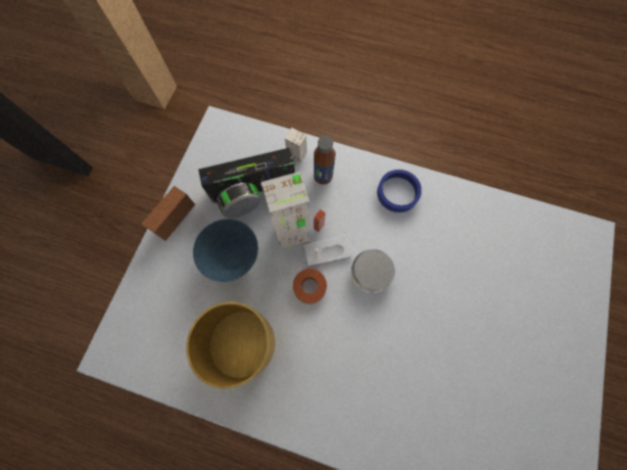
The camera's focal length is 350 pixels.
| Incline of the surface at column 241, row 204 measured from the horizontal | 89 deg |
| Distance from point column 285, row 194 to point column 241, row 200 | 17 cm |
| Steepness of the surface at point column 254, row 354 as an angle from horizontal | 0 deg |
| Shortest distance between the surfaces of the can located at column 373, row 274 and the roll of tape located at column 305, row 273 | 5 cm |
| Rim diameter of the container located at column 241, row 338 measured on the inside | 13 cm |
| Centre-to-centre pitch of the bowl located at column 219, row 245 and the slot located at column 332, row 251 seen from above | 21 cm |
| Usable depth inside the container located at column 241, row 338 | 11 cm |
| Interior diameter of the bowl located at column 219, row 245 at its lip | 12 cm |
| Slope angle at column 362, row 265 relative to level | 0 deg |
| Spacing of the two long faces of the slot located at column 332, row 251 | 2 cm |
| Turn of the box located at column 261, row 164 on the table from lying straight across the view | 15 deg |
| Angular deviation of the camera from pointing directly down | 18 deg |
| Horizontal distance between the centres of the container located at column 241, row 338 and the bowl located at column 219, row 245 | 17 cm |
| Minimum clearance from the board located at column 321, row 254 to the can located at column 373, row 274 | 1 cm |
